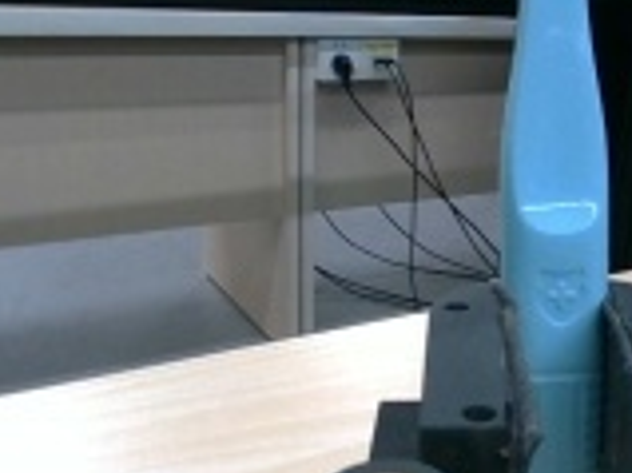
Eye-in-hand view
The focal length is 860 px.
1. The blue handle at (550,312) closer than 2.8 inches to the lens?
No
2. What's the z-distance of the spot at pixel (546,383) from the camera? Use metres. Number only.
0.094
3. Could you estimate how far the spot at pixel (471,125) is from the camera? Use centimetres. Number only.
186.4
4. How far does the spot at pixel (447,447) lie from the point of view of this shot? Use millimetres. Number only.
74
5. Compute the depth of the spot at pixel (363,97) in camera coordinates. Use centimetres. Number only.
174.8
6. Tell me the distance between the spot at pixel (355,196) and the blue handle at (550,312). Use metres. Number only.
1.739
